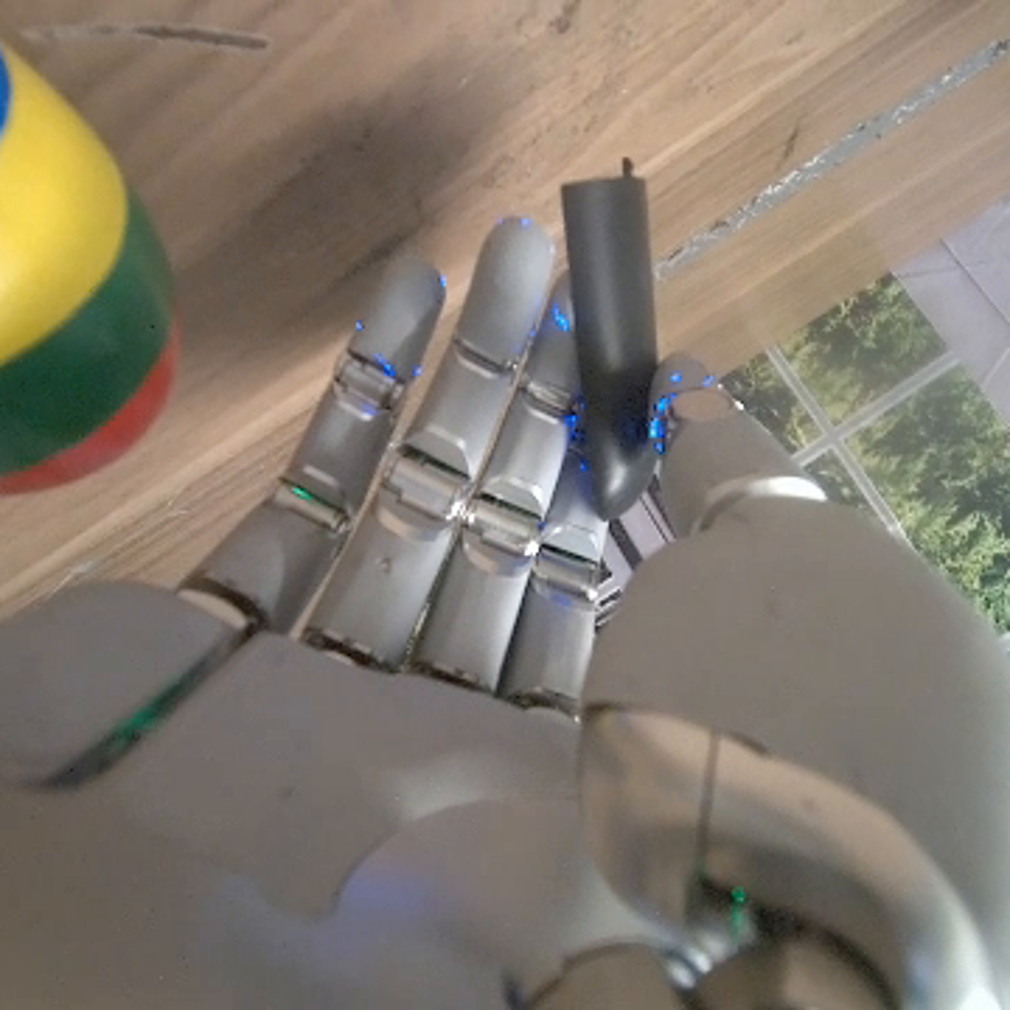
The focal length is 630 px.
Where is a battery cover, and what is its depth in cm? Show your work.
Pixel: (613, 293)
Edges: (576, 343), (654, 338)
Size in the image = √((654 − 576)² + (343 − 338)²) = 78 px
Physical size ≈ 1.6 cm
Distance from the camera = focal length × physical size ÷ size in the image = 630 × 1.6 ÷ 78 = 12.9 cm
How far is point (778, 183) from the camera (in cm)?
27.5
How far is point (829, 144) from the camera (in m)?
0.267
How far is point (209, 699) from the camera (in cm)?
6.4
